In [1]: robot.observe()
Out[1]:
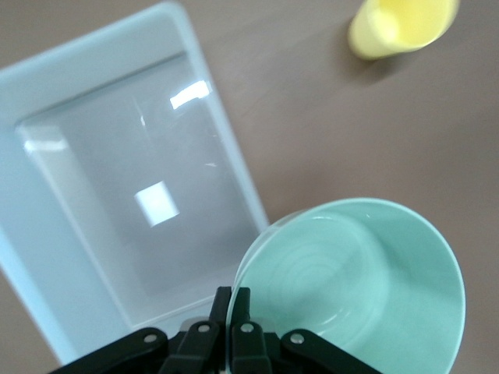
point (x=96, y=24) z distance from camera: 33.2 cm
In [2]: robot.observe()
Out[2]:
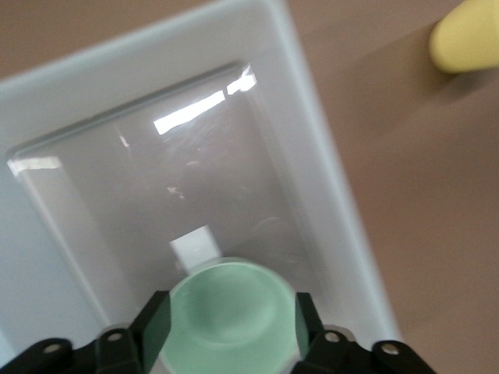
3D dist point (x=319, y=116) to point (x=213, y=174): 11.3 cm
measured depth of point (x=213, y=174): 27.9 cm
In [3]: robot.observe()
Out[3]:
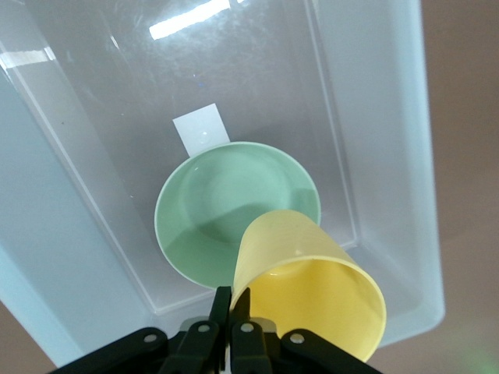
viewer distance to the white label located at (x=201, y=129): 23.7 cm
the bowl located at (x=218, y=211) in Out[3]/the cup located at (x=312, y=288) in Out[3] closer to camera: The cup
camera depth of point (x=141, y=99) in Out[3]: 22.4 cm
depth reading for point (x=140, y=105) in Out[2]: 26.2 cm
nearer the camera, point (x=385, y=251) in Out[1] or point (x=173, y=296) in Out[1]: Point (x=385, y=251) in Out[1]
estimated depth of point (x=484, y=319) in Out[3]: 36.4 cm
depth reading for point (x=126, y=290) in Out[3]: 26.4 cm
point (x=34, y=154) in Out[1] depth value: 35.5 cm
